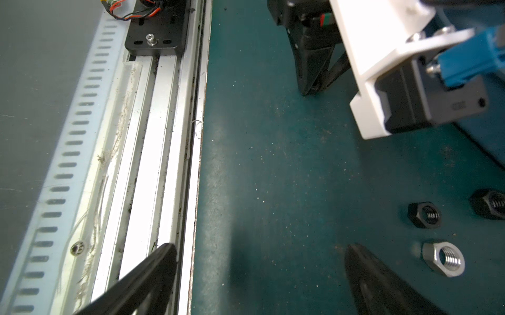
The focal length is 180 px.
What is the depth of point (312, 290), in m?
0.15
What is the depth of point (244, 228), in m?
0.17
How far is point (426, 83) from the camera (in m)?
0.08
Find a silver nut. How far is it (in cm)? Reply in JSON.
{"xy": [444, 258], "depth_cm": 15.9}
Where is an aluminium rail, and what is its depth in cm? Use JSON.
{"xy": [163, 136], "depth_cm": 19.1}
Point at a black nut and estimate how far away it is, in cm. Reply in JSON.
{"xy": [424, 214], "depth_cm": 16.9}
